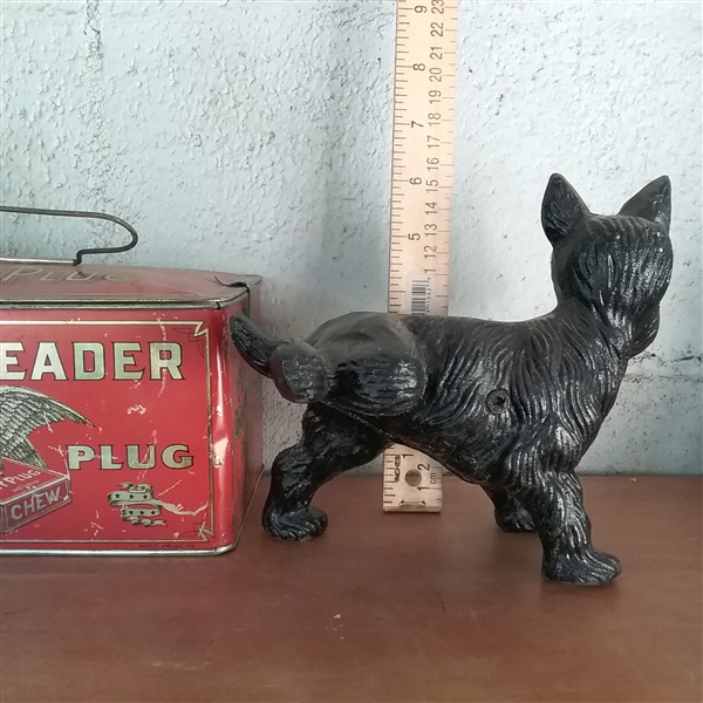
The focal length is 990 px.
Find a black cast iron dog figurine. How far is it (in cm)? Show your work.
Location: (484, 382)
Opposite edges: (273, 480), (663, 294)
Span in the image = sqrt((663 - 273)^2 + (480 - 294)^2) = 432 px
True span ≈ 17.3 cm
Distance = focal length * true span / span in the image = 990 * 17.3 / 432 = 39.6 cm
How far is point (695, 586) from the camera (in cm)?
40.7
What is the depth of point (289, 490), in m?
0.43
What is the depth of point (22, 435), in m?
0.41
